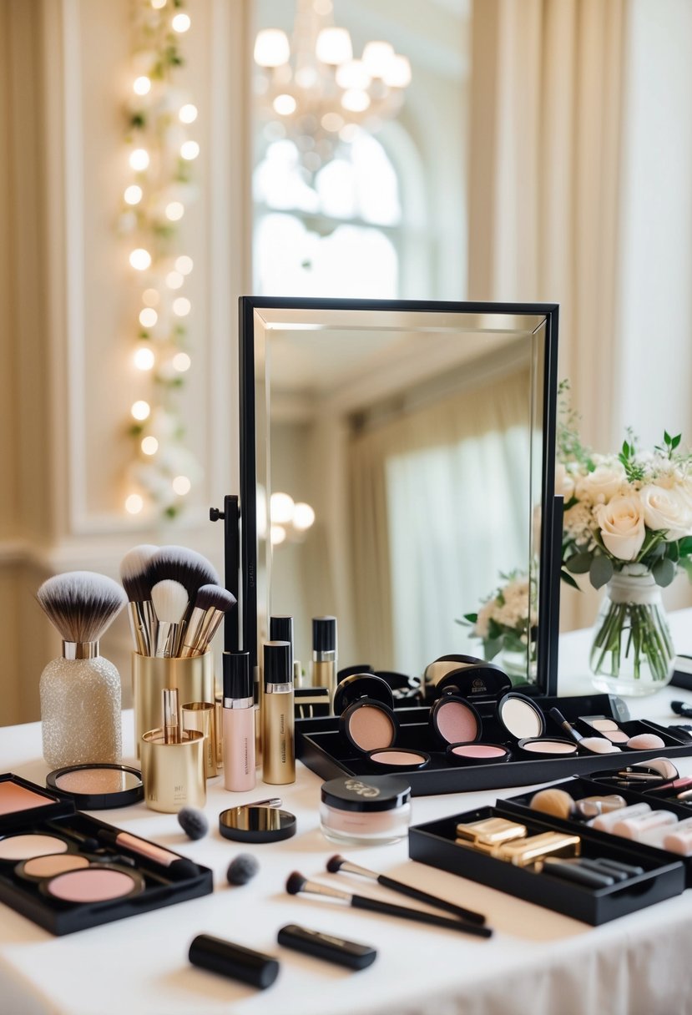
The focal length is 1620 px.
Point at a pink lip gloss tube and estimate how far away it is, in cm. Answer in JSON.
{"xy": [239, 723], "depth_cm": 125.0}
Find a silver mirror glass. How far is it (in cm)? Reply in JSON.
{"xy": [399, 474], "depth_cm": 152.4}
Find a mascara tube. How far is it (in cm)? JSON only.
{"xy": [278, 714], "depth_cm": 127.6}
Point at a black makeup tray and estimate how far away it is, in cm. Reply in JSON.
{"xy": [547, 885], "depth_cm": 106.0}
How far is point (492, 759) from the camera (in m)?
1.288
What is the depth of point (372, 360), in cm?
147.4
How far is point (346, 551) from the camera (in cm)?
150.0
